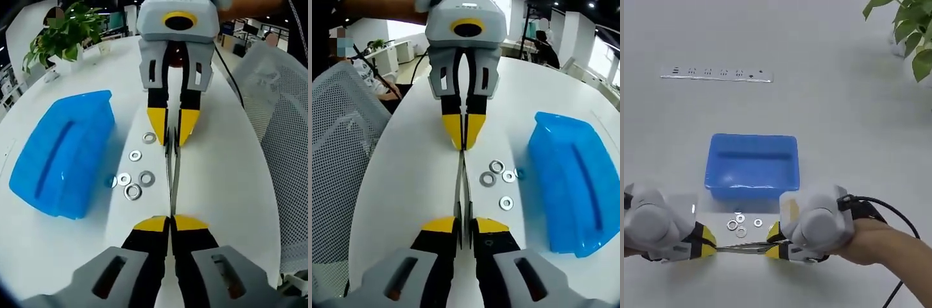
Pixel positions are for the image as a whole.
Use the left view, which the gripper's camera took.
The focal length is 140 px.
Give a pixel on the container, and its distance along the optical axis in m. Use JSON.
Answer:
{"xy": [57, 154], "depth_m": 0.178}

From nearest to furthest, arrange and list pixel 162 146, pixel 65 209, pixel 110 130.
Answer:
pixel 65 209 → pixel 162 146 → pixel 110 130

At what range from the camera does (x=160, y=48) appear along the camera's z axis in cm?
11.5

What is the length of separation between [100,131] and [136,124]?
57mm

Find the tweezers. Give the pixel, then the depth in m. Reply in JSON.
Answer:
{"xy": [172, 183], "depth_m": 0.144}

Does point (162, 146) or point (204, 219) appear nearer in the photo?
point (204, 219)

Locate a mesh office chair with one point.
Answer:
[301, 161]

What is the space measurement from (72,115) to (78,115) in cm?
1.6

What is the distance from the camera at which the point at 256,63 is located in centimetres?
19.8

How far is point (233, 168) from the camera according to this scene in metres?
0.146

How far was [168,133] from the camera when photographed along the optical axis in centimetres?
18.1

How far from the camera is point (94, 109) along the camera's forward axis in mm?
193

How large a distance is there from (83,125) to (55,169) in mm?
90

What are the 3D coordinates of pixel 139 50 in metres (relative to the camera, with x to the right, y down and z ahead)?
(-0.090, -0.506, 0.522)

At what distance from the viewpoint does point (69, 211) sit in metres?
0.102

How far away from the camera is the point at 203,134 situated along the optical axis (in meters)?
0.179

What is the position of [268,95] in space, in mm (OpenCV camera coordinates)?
(239, -127, 192)

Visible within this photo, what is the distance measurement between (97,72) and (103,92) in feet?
0.987

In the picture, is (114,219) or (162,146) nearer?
(114,219)

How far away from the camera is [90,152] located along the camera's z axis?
145 mm
